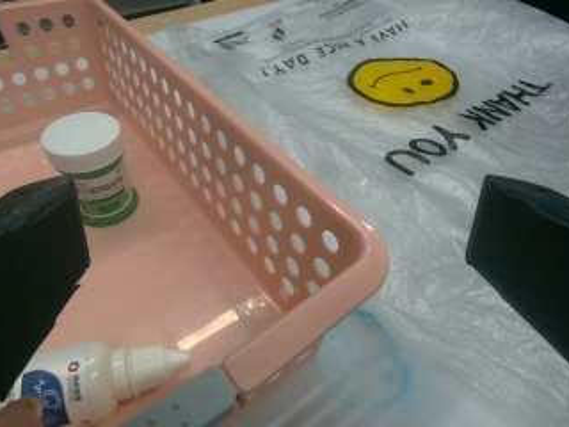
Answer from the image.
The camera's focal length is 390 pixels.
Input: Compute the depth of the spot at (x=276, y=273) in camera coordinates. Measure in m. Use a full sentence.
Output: The range from the camera to the spot at (x=276, y=273) is 0.188m.
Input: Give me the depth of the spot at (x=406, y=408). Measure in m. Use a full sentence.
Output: The camera's distance to the spot at (x=406, y=408) comes out to 0.174m.
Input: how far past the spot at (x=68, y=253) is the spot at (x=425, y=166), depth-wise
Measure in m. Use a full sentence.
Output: The depth of the spot at (x=425, y=166) minus the depth of the spot at (x=68, y=253) comes out to 0.216m.
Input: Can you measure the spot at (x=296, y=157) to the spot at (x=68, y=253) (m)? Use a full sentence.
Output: The spot at (x=296, y=157) and the spot at (x=68, y=253) sit about 0.224m from each other.
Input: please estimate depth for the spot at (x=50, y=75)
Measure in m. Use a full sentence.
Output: Measured from the camera, the spot at (x=50, y=75) is 0.275m away.
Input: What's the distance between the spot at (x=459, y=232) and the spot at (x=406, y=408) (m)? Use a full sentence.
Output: The 3D distance between the spot at (x=459, y=232) and the spot at (x=406, y=408) comes to 0.119m.
